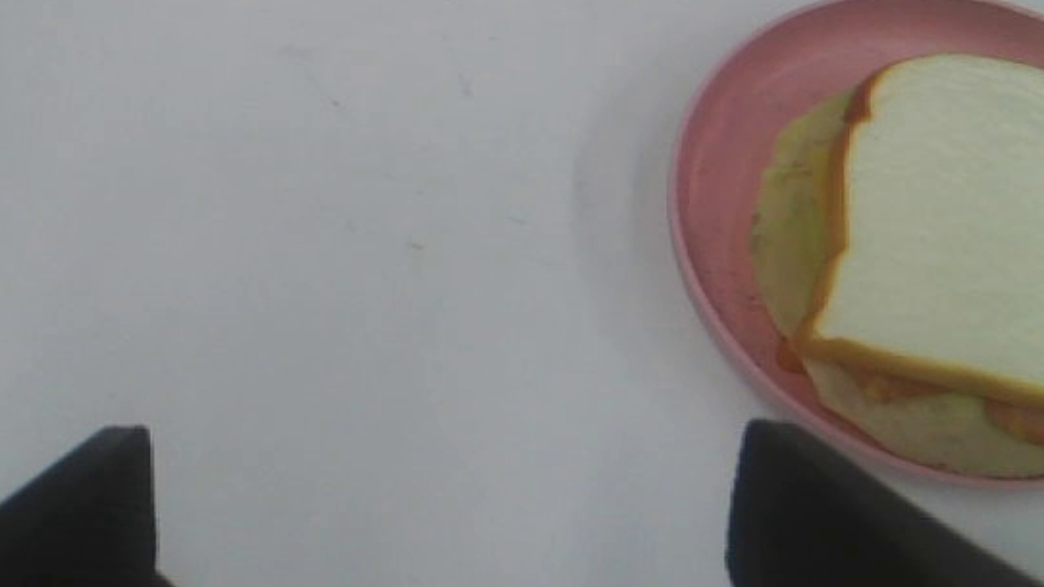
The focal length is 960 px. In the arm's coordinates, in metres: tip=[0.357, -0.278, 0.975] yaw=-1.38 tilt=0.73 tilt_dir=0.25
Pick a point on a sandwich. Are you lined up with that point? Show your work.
Sandwich: pixel (954, 224)
Going straight down, the gripper lands at: (461, 570)
Offset right in the image ≈ 0.175 m
Offset up in the image ≈ 0.113 m
Image right, in the arm's axes = (cos(yaw), sin(yaw)) = (cos(-1.38), sin(-1.38)) = (0.190, -0.982)
Image up, in the arm's axes = (-sin(yaw), cos(yaw)) = (0.982, 0.190)
Move = offset right * image right + offset up * image up = 0.175 * (0.190, -0.982) + 0.113 * (0.982, 0.190) = (0.144, -0.150) m
Goal = tip + move = (0.357, -0.278) + (0.144, -0.150) = (0.501, -0.428) m
Length of the move = sqrt(0.144^2 + (-0.150)^2) = 0.208 m
Lined up (within 0.02 m)? 0.208 >= 0.02, so no
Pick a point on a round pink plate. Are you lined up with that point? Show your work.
Round pink plate: pixel (711, 185)
Going straight down, the gripper lands at: (461, 570)
Offset right in the image ≈ 0.106 m
Offset up in the image ≈ 0.152 m
Image right, in the arm's axes = (cos(yaw), sin(yaw)) = (cos(-1.38), sin(-1.38)) = (0.190, -0.982)
Image up, in the arm's axes = (-sin(yaw), cos(yaw)) = (0.982, 0.190)
Move = offset right * image right + offset up * image up = 0.106 * (0.190, -0.982) + 0.152 * (0.982, 0.190) = (0.169, -0.075) m
Goal = tip + move = (0.357, -0.278) + (0.169, -0.075) = (0.526, -0.353) m
Length of the move = sqrt(0.169^2 + (-0.075)^2) = 0.185 m
Lined up (within 0.02 m)? 0.185 >= 0.02, so no
